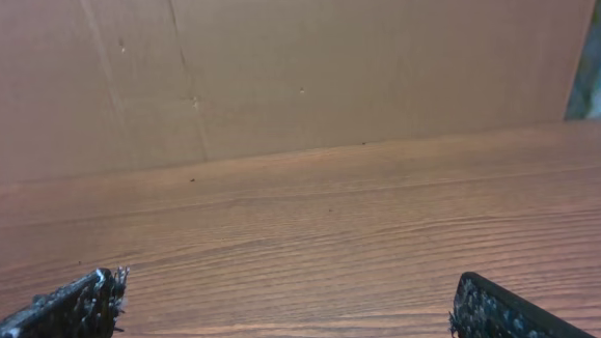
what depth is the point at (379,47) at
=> 572 mm
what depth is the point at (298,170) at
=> 568 mm
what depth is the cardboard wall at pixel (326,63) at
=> 582 mm
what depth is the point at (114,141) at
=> 633 mm
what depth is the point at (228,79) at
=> 589 mm
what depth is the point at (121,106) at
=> 604 mm
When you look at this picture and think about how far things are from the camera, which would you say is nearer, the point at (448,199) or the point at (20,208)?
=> The point at (448,199)
